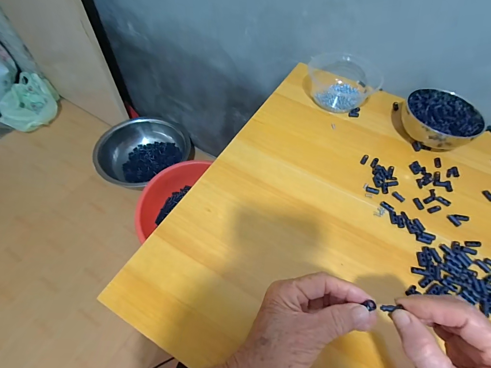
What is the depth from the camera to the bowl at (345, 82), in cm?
53.5
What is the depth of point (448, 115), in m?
0.452
